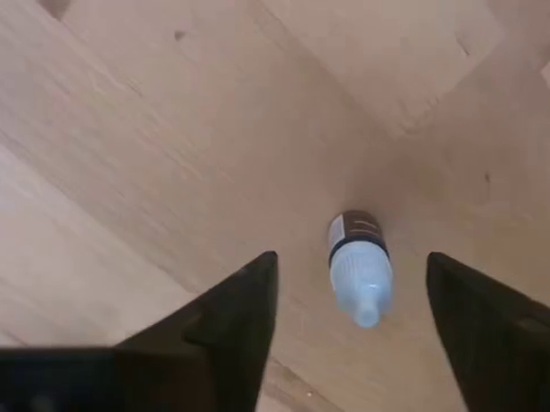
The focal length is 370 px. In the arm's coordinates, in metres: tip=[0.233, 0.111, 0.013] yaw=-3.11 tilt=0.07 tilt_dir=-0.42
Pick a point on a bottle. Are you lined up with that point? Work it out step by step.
Bottle: pixel (361, 270)
Spot straight below the gripper: (362, 270)
Gap right in the picture ≈ -0.001 m
Gap up in the picture ≈ 0.005 m
Picture right, in the arm's axes = (cos(yaw), sin(yaw)) = (cos(-3.11), sin(-3.11)) = (-1.000, -0.032)
Picture up, in the arm's axes = (-sin(yaw), cos(yaw)) = (0.032, -1.000)
Move = gap right · picture right + gap up · picture up = -0.001 · (-1.000, -0.032) + 0.005 · (0.032, -1.000) = (0.001, -0.005) m
New position = tip + move = (0.233, 0.111) + (0.001, -0.005) = (0.234, 0.106) m
Length of the move = √(0.001² + (-0.005)²) = 0.005 m
Lined up (within 0.02 m)? 0.005 < 0.02, so yes
